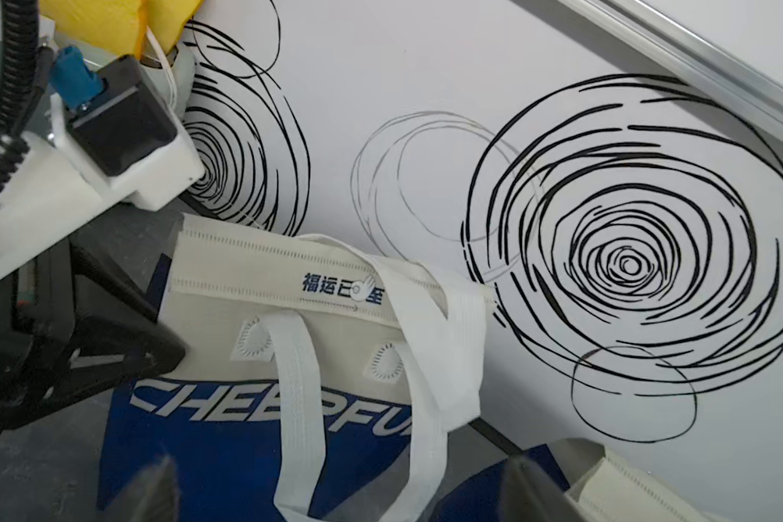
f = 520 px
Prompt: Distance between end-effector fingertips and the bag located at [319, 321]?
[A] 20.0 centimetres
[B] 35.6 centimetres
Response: A

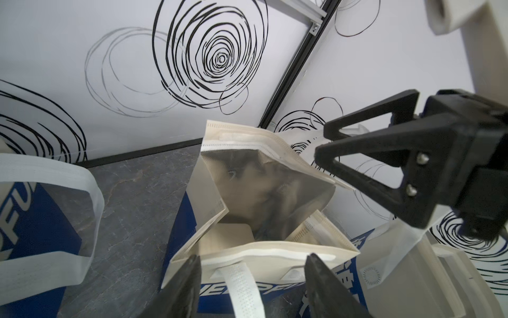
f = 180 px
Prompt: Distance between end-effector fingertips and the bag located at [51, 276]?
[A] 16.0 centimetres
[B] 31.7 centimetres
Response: A

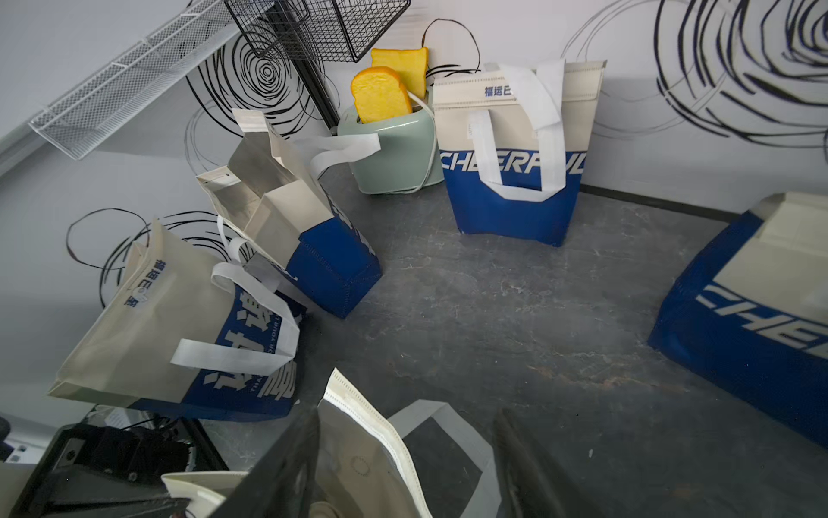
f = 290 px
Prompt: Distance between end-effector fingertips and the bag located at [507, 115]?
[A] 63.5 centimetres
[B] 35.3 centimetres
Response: B

